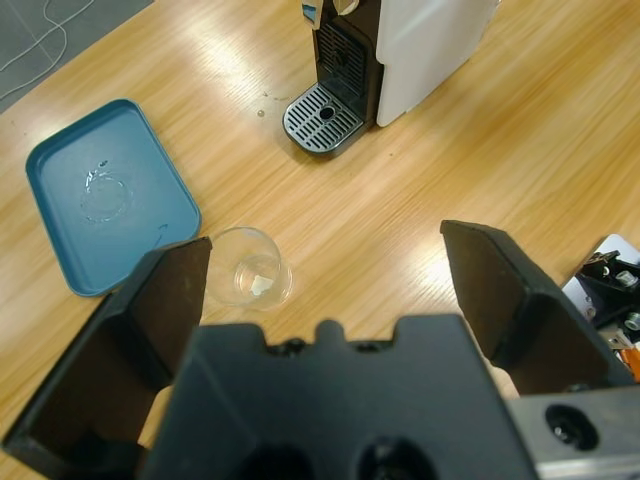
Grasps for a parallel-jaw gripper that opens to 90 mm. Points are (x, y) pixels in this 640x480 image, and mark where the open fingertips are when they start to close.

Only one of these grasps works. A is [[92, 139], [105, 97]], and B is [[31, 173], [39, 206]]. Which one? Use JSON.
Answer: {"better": "A", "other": "too_narrow"}

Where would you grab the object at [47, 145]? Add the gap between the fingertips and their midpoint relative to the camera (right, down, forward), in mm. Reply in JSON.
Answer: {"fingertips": [[42, 234], [60, 223]], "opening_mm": 26, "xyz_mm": [-343, -38, 365]}

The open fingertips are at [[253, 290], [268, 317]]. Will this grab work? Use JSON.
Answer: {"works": true}

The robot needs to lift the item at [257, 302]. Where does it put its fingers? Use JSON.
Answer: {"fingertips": [[259, 285], [275, 313]]}

